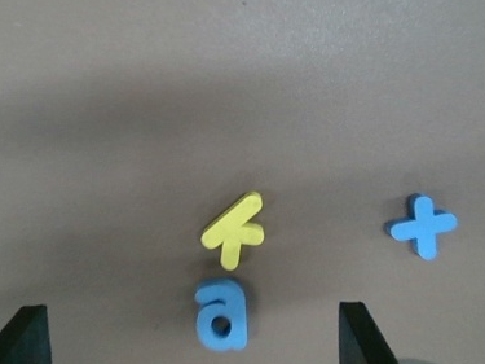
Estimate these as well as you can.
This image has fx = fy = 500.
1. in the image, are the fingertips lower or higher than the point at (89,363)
higher
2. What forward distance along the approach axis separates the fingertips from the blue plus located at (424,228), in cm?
6.2
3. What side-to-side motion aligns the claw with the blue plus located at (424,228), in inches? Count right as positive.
+4.0
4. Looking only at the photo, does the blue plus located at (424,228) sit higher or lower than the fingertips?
higher
